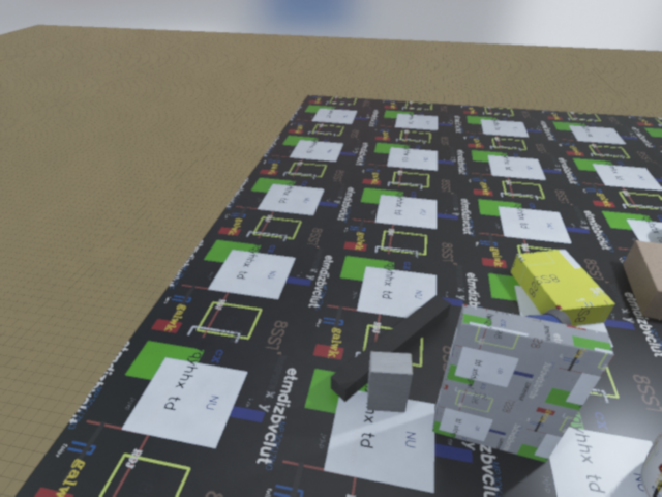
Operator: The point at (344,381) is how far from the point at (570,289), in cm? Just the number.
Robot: 29.8
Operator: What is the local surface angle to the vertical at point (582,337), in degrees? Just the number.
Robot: 90
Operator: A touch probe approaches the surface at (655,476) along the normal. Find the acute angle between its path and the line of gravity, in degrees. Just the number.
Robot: 84
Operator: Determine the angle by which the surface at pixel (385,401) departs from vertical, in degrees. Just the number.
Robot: 0
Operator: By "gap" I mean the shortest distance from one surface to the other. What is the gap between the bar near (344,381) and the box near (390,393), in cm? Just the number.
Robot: 0.6
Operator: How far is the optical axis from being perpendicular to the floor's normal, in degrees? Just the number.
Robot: 38
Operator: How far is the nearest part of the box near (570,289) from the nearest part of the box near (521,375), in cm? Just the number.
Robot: 14.9
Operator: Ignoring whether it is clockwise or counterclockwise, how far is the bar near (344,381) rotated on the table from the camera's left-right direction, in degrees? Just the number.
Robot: 42
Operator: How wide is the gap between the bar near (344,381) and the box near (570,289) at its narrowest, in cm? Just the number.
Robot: 11.3
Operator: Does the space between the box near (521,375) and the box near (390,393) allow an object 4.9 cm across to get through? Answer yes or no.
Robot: No
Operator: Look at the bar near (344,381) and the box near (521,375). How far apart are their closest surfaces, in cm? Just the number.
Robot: 6.7
